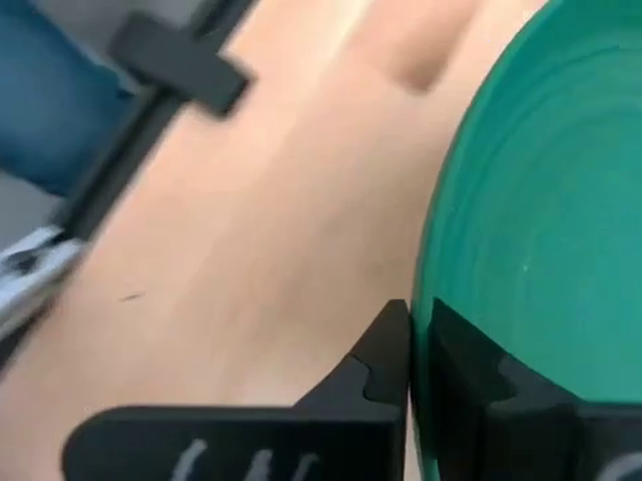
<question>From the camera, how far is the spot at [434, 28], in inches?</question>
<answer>8.5 inches</answer>
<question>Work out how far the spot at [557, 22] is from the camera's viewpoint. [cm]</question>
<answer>11.4 centimeters</answer>
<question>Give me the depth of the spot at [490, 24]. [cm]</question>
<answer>21.6 centimeters</answer>
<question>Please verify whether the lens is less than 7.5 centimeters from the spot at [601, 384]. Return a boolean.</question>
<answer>false</answer>
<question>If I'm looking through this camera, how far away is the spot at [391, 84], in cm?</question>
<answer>21.2 centimeters</answer>
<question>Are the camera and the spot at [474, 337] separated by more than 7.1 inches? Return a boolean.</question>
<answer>false</answer>
